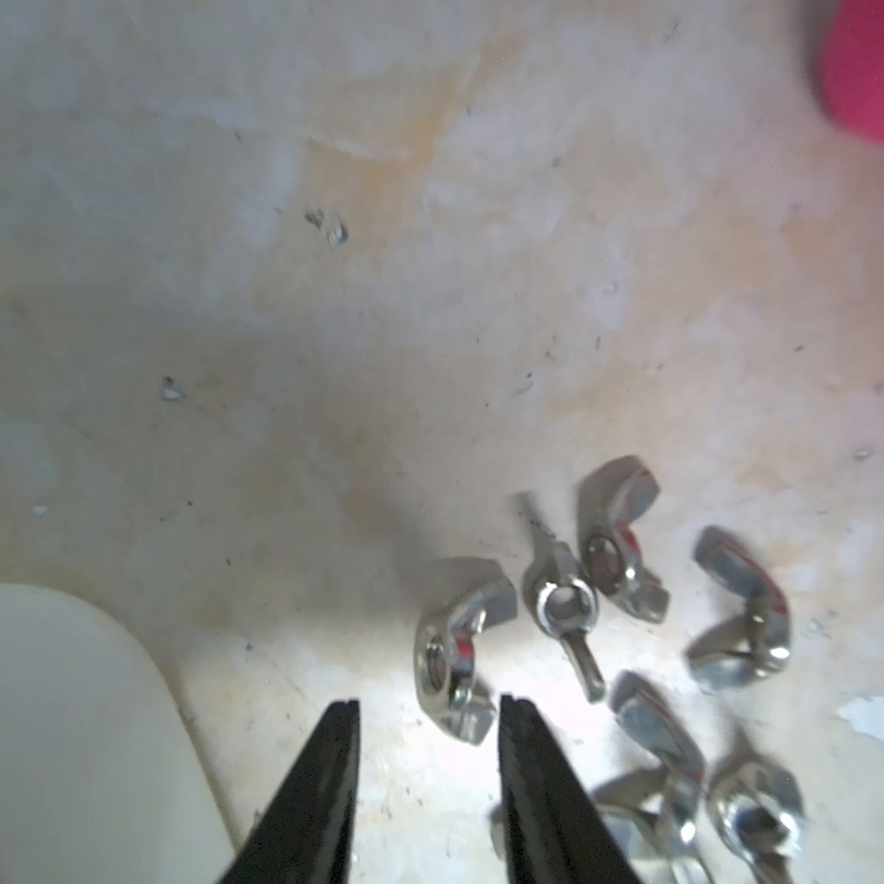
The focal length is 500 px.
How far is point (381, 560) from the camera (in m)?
0.12
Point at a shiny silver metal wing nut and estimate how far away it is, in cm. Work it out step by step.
Position in the image: (453, 695)
Endpoints: (444, 730), (473, 589)
Apparent span = √((473 - 444)² + (730 - 589)²) = 144 px
Actual span ≈ 3.5 cm
Depth = focal length · actual span / apparent span = 500 · 3.5 / 144 = 12.2 cm
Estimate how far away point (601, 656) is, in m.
0.12
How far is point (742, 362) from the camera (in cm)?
11.4
